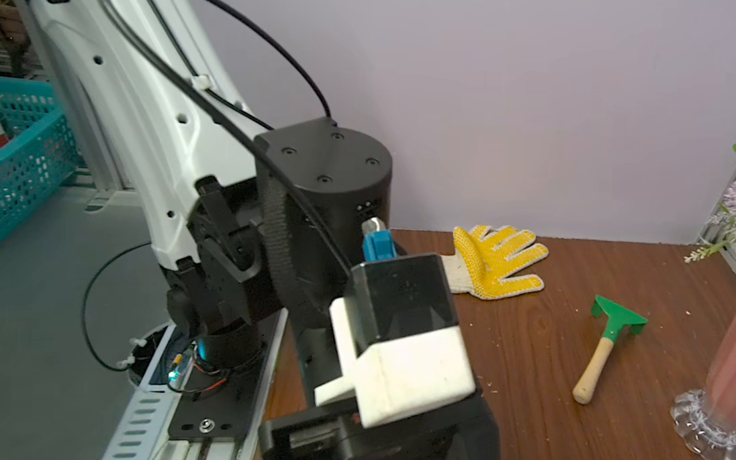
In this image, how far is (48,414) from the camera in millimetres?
508

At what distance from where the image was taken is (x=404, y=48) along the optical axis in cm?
63.8

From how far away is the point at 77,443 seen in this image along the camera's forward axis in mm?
482

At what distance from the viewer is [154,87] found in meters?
0.34

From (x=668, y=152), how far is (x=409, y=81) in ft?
1.39

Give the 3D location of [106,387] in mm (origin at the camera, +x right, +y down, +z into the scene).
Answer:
(-267, 159, 531)

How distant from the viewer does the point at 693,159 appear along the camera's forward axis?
659 millimetres

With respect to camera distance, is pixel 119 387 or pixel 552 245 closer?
pixel 119 387

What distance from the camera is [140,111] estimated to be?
14.32 inches

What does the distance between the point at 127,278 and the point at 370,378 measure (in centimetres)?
60.1

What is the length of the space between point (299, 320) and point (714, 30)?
2.202 ft

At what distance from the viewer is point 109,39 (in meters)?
0.35

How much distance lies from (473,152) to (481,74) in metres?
0.11

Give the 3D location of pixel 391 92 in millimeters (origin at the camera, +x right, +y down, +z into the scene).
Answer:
(41, -179, 669)

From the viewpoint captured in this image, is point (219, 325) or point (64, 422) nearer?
point (219, 325)

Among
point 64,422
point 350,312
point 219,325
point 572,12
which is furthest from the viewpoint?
point 572,12

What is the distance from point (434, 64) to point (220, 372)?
453 mm

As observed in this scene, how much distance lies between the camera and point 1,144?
748 millimetres

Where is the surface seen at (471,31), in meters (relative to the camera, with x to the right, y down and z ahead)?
(0.144, -0.244, 0.615)

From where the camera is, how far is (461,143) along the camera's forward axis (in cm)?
69.4

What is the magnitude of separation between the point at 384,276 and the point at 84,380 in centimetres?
50.7

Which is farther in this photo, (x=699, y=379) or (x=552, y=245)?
(x=552, y=245)

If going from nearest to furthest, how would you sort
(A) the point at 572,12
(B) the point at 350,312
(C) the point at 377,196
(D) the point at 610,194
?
(B) the point at 350,312 → (C) the point at 377,196 → (A) the point at 572,12 → (D) the point at 610,194
